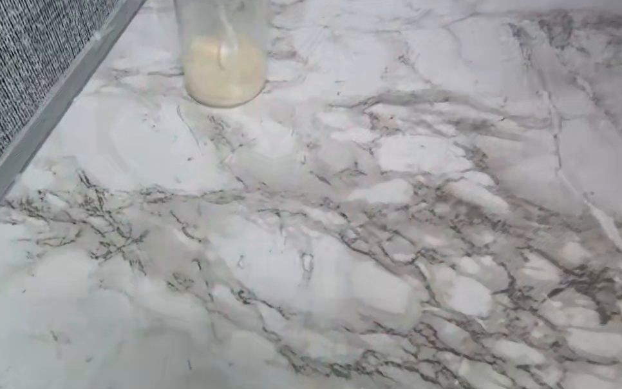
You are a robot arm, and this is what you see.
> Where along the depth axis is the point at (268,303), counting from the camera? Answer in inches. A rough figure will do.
9 in
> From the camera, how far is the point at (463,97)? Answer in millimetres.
351 mm
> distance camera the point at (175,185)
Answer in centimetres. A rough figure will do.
27 cm
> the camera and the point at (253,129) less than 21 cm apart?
no
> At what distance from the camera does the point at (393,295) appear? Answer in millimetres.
248 mm
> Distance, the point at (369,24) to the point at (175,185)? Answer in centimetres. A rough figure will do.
23 cm
